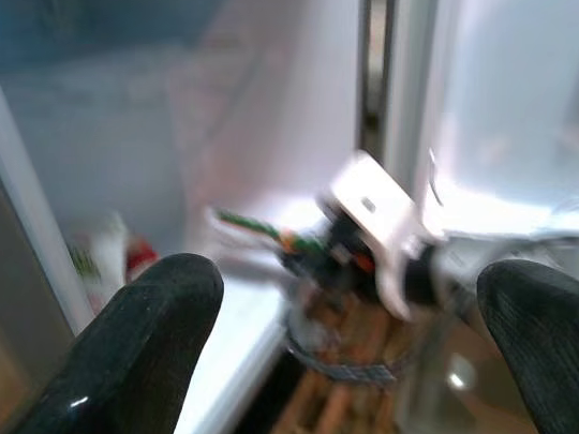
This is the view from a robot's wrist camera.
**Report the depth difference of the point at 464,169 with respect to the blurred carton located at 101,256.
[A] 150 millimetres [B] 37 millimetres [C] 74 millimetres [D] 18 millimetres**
[A] 150 millimetres

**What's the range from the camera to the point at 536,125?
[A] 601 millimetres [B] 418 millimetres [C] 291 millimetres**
[B] 418 millimetres

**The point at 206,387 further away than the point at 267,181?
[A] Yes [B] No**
[B] No

